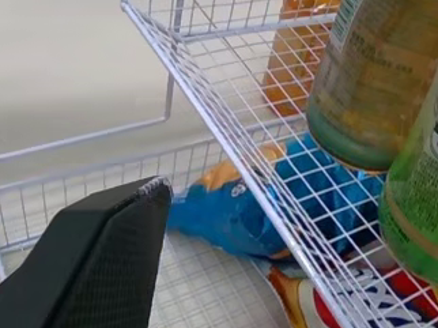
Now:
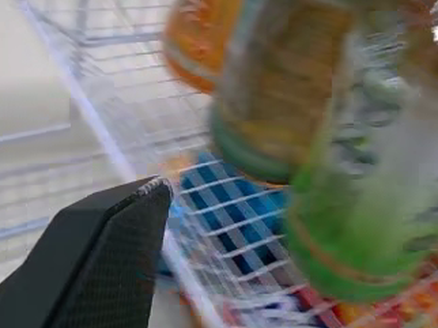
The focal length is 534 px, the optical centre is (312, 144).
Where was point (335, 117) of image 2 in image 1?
[435, 107]
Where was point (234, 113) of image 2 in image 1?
[334, 103]
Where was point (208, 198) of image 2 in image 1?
[303, 185]
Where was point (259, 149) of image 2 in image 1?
[354, 138]
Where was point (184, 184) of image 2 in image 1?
[278, 172]
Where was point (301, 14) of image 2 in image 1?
[398, 8]
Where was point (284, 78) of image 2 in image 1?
[381, 70]
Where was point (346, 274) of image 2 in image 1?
out of view
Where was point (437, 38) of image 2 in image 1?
out of view
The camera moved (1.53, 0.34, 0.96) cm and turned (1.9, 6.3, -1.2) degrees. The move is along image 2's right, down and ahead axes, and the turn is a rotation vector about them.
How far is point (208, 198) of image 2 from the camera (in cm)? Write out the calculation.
In image 1: (303, 185)
Lens distortion: small
Corrected for the turn = (303, 185) rotated by (-1.9, -6.3, 1.2) degrees = (243, 202)
Shift in x = 243 - 208 = 35 px
Pixels from centre = 243 - 312 = -69 px
Depth = (focal length * move right - pixels from centre * move ahead) / shift = (534 * 1.53 - (-69) * 0.96) / 35 = (817.02 - (-66.24)) / 35 = 883.26 / 35 = 25.2 cm
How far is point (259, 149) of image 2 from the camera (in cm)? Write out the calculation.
In image 1: (354, 138)
Lens distortion: small
Corrected for the turn = (354, 138) rotated by (-1.9, -6.3, 1.2) degrees = (295, 156)
Shift in x = 295 - 259 = 36 px
Pixels from centre = 295 - 312 = -17 px
Depth = (focal length * move right - pixels from centre * move ahead) / shift = (534 * 1.53 - (-17) * 0.96) / 36 = (817.02 - (-16.32)) / 36 = 833.34 / 36 = 23.1 cm
